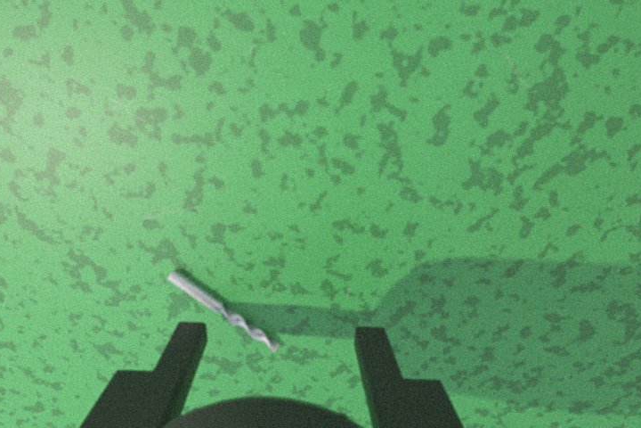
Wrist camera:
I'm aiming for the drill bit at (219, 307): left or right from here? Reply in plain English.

The lateral correction needed for the drill bit at (219, 307) is to the left.

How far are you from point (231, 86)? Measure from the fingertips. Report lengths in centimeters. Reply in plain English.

The straight-line distance between the gripper tips and point (231, 86) is 10.1cm.

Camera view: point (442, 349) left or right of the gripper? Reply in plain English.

Point (442, 349) lies to the gripper's right.

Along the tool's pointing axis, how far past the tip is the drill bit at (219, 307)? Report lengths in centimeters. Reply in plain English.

The gripper's remaining advance to be level with the drill bit at (219, 307) is 1.1cm.

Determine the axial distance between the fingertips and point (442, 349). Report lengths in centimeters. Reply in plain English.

The fingertips would draw even with point (442, 349) after a forward move of 1.4cm.

